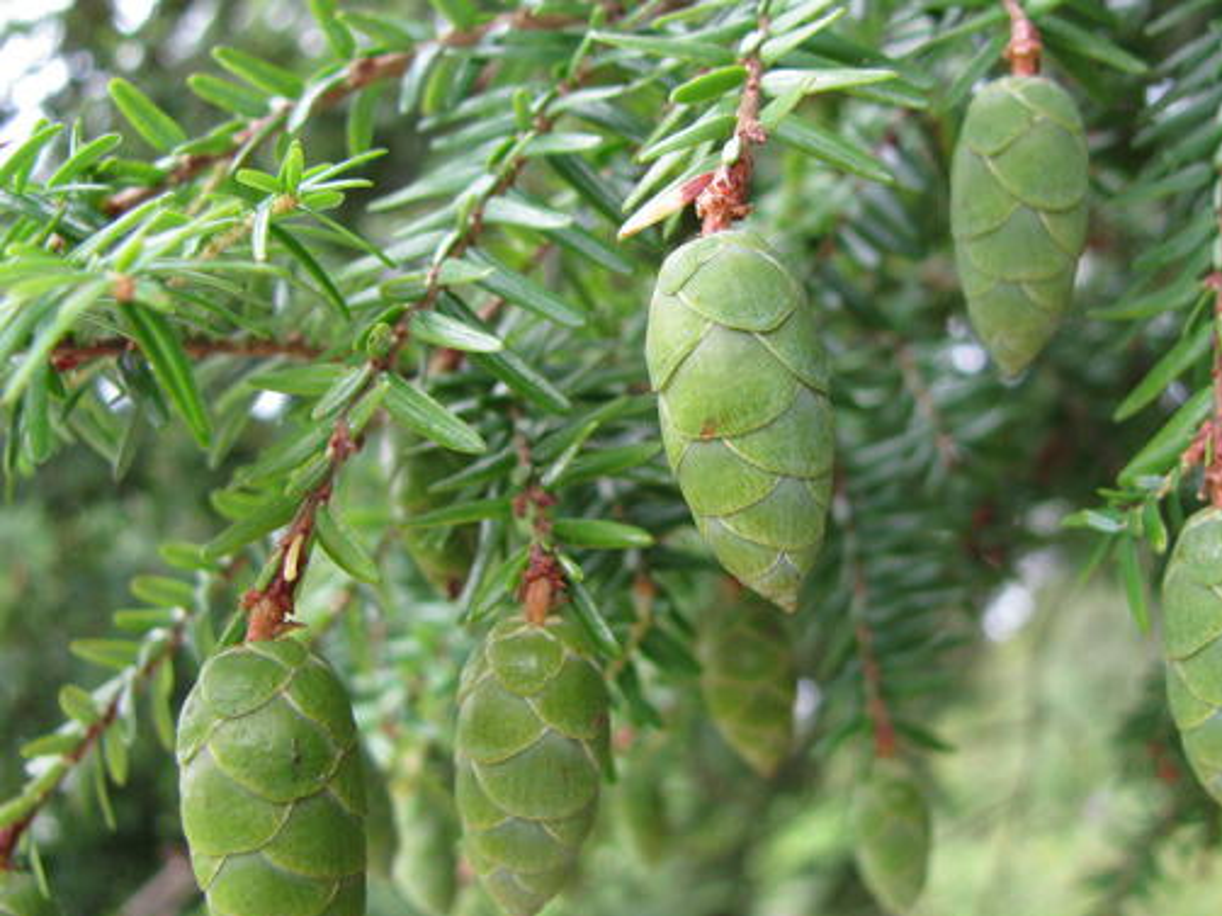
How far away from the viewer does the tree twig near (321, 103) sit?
13.1 cm
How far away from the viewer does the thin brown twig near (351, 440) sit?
10.5 cm
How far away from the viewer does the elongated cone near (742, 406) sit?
9.3 cm
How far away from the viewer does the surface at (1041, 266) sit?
11.1 cm
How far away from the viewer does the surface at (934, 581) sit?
17.5 cm
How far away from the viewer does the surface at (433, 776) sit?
16.5 cm
